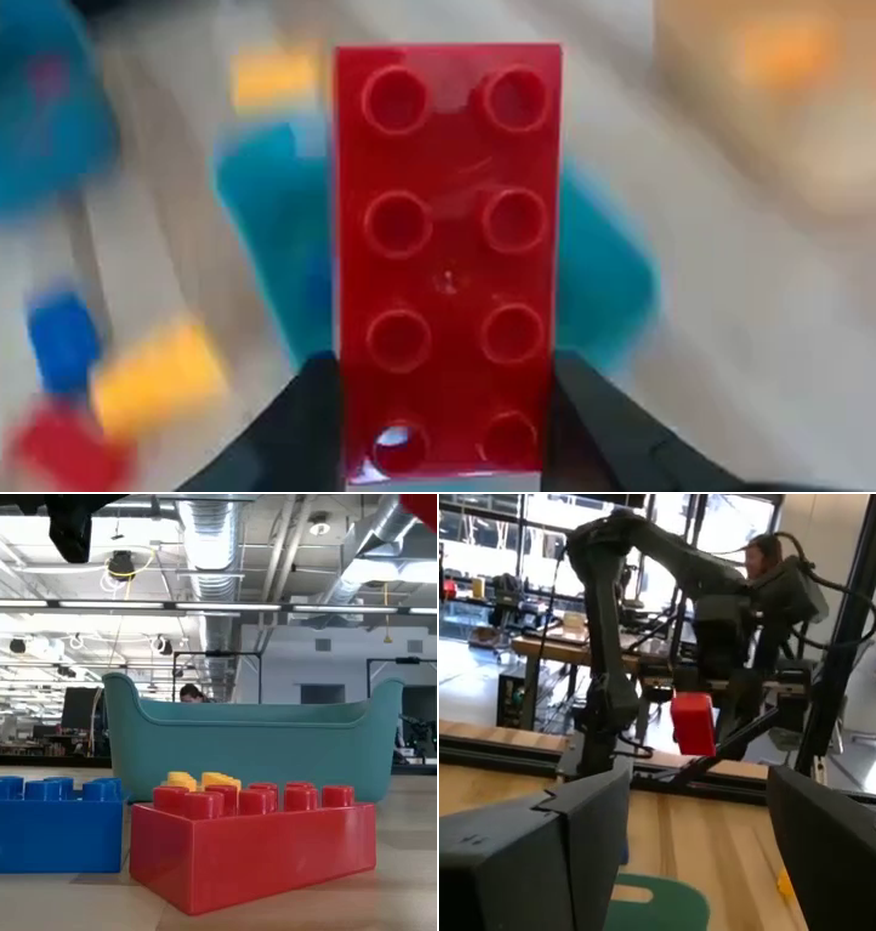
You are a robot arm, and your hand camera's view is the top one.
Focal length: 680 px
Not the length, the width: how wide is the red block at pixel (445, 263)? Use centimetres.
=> I'd say 3.1 cm.
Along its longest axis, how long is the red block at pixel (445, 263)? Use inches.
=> 2.4 in end to end.
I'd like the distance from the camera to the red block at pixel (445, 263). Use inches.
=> About 3.7 in from the camera.
